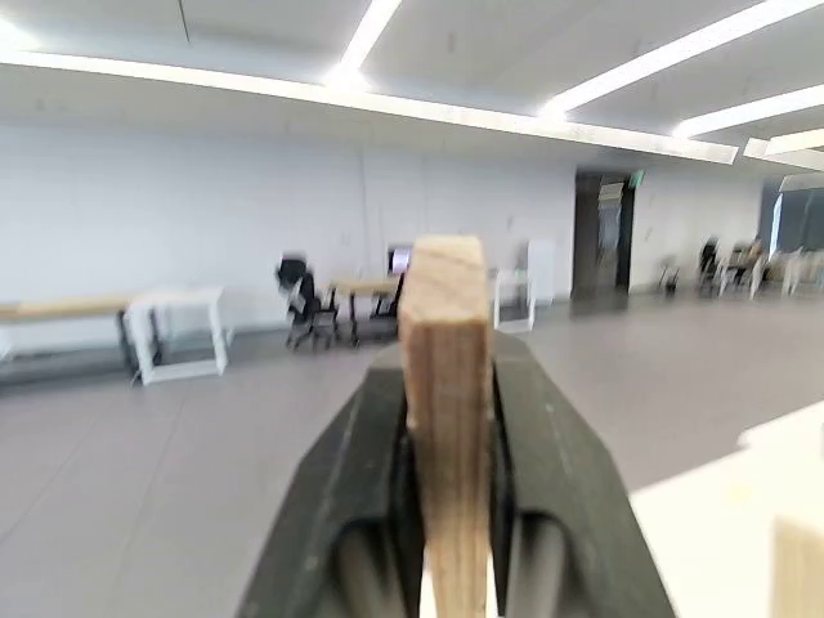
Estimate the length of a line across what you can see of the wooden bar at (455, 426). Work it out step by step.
Physical span ≈ 1.3 cm
Endpoints: (409, 429), (488, 425)
Span in pixels = √((488 − 409)² + (429 − 425)²) = 79 px
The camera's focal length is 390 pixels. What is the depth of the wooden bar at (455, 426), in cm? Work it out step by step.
Distance from the camera = focal length × physical span ÷ span in pixels = 390 × 1.3 ÷ 79 = 6.4 cm
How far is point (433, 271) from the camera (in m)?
0.070
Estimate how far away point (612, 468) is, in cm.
6.1
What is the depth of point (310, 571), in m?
0.047
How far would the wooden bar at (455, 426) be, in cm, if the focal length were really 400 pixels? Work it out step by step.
Distance from the camera = focal length × physical span ÷ span in pixels = 400 × 1.3 ÷ 79 = 6.6 cm
